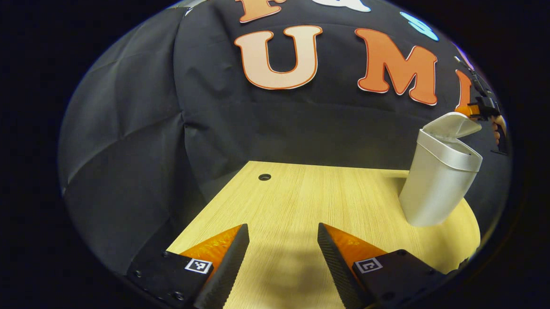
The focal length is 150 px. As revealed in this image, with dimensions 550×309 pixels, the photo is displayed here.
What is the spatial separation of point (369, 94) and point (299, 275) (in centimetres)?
59.7

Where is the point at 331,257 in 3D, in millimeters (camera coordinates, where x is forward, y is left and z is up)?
(87, -44, -92)

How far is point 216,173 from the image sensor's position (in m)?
0.638

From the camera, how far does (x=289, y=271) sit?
0.708ft

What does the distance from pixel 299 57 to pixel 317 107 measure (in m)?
0.204

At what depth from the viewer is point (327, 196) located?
1.422 feet

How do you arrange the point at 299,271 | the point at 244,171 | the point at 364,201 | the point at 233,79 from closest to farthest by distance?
the point at 299,271 → the point at 364,201 → the point at 233,79 → the point at 244,171

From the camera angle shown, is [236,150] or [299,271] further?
[236,150]

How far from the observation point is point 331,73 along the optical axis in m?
0.390

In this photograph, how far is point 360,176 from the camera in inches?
20.01

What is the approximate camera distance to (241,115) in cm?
54.9

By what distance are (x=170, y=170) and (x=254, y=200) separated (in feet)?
1.180

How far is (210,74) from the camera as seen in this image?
454mm

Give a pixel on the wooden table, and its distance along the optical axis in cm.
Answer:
[311,202], 41.3 cm

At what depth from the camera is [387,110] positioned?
399 millimetres

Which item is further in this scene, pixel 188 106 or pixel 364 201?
pixel 188 106

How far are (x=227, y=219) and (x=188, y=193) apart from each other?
0.315 metres

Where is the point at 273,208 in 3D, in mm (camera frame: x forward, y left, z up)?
(401, 5, -174)

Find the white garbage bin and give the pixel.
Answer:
(435, 184)
